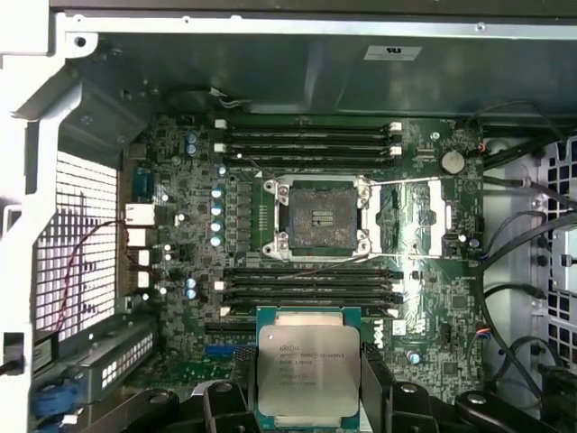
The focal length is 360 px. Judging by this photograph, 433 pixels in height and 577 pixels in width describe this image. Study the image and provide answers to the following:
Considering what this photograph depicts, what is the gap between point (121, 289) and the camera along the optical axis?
0.280 meters

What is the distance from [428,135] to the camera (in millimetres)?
316

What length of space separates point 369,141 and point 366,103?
3.4cm

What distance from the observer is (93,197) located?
24.2cm

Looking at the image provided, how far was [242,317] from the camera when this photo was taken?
307 mm

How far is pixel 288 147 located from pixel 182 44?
133mm

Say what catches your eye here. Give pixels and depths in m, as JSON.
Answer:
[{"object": "cpu", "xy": [309, 370], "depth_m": 0.150}, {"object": "empty socket", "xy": [318, 216], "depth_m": 0.310}, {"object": "motherboard", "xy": [451, 306], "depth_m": 0.313}]

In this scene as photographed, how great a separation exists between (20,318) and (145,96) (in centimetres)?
16.5

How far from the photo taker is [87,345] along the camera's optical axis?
0.228 m

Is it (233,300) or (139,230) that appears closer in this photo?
(139,230)

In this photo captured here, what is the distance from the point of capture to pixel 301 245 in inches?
12.16

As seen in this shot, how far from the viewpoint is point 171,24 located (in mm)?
165

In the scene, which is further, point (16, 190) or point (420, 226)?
point (420, 226)

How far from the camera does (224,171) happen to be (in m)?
0.305

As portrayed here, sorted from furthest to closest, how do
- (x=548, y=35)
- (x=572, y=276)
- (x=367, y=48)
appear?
(x=572, y=276)
(x=367, y=48)
(x=548, y=35)

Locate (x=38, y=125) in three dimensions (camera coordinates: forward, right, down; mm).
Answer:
(179, -126, -48)

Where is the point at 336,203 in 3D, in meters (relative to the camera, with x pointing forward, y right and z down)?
(0.310, 0.043, -0.015)

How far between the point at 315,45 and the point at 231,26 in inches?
2.16
